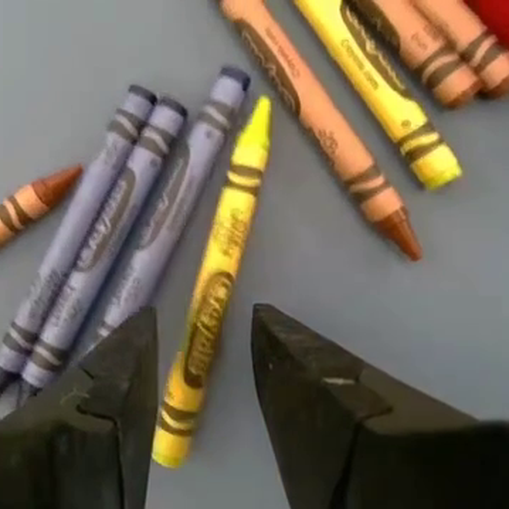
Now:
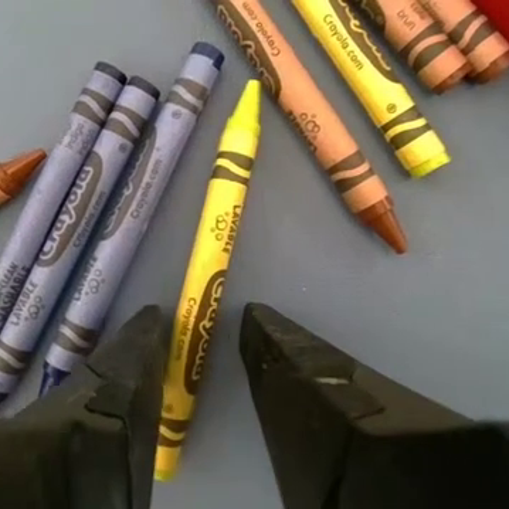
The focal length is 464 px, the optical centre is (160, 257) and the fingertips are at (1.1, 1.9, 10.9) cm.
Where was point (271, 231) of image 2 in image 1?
[286, 239]
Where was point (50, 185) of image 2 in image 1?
[86, 197]
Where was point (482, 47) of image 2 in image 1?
[494, 65]
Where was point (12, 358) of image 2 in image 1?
[51, 356]
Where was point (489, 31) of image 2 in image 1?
[500, 51]
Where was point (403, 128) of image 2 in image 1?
[417, 142]
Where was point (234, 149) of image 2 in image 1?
[244, 162]
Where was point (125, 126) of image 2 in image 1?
[156, 144]
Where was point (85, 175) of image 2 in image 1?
[119, 188]
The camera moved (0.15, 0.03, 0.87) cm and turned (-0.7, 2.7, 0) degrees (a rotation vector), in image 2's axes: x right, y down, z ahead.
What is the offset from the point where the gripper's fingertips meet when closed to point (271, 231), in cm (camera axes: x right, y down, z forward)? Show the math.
In image 1: (286, 239)
Lens distortion: small
With the camera's turn undone = (286, 239) rotated by (0.7, -2.7, 0) degrees = (263, 234)
Shift in x = 263 - 271 = -8 px, too small to triangulate
Depth ≈ 10.8 cm
Right of the camera = (x - centre x) * depth / focal length = (271 - 160) * 10.8 / 464 = 2.6 cm
Down from the camera = (y - centre y) * depth / focal length = (231 - 257) * 10.8 / 464 = -0.6 cm
Offset = (right, down, depth) - fingertips = (2.6, -0.6, 10.8) - (1.1, 1.9, 10.9) = (1.5, -2.5, -0.1) cm
Between the fingers? no
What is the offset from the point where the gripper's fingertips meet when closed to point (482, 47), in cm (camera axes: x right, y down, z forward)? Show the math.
In image 1: (494, 65)
Lens distortion: small
With the camera's turn undone = (494, 65) rotated by (0.7, -2.7, 0) degrees = (463, 65)
Shift in x = 463 - 482 = -19 px
Pixels from centre = 463 - 160 = 303 px
Depth = (focal length * move right - pixels from centre * move ahead) / shift = (464 * 0.15 - 303 * 0.87) / (-19) = (69.6 - 263.61) / (-19) = -194.01 / (-19) = 10.2 cm
Right of the camera = (x - centre x) * depth / focal length = (482 - 160) * 10.2 / 464 = 7.1 cm
Down from the camera = (y - centre y) * depth / focal length = (47 - 257) * 10.2 / 464 = -4.6 cm
Offset = (right, down, depth) - fingertips = (7.1, -4.6, 10.2) - (1.1, 1.9, 10.9) = (6.0, -6.5, -0.7) cm
Between the fingers? no
